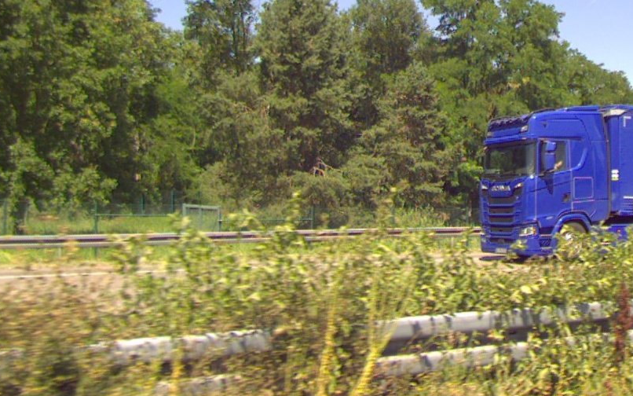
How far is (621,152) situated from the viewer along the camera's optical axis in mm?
19929

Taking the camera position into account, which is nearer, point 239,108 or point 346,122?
point 239,108

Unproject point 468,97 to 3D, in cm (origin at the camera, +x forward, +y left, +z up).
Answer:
(6788, -1363, 865)

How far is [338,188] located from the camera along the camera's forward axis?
42.7m

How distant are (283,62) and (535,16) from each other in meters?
37.3

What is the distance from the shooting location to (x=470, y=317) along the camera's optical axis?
4.21 meters

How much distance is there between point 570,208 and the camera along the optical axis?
63.6 feet

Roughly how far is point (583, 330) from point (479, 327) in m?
0.80

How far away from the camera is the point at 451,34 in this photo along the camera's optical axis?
249ft

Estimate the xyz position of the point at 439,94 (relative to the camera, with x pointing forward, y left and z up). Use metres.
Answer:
(68.95, -11.15, 9.02)

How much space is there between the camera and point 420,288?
158 inches

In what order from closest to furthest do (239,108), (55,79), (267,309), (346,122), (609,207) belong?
(267,309) < (609,207) < (55,79) < (239,108) < (346,122)

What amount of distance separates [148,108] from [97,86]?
866 inches

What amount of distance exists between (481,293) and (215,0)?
58.2 m

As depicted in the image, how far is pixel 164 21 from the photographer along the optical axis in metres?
52.9

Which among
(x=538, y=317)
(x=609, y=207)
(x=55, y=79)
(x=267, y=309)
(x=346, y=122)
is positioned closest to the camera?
(x=267, y=309)

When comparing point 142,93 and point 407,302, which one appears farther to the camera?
point 142,93

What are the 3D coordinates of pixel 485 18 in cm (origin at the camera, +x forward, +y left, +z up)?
(7103, -1598, 1625)

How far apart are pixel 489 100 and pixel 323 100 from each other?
37592 millimetres

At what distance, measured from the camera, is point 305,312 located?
3.80m

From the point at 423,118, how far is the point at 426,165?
161 inches

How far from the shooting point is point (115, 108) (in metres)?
31.5

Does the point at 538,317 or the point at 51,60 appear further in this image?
the point at 51,60
